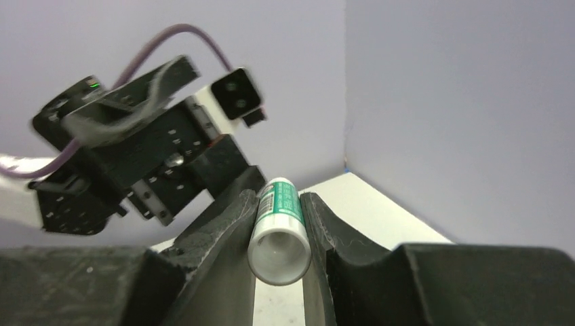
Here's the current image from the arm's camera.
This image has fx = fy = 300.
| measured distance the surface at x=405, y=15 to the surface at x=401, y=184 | 16.1 inches |
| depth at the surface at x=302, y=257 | 3.9 inches |
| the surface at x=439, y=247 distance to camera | 1.3 inches |
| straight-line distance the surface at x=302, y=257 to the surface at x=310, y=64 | 29.6 inches |
